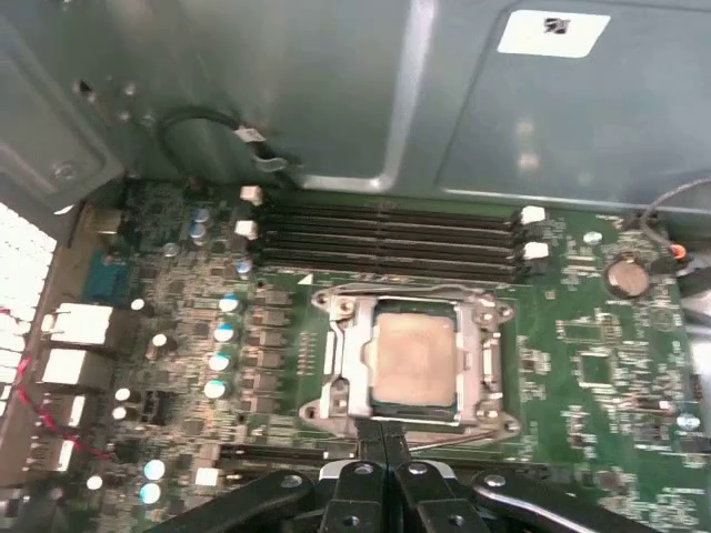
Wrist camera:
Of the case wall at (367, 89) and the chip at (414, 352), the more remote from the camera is the chip.
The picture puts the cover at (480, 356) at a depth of 21.2 cm.
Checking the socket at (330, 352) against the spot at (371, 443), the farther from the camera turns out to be the socket at (330, 352).
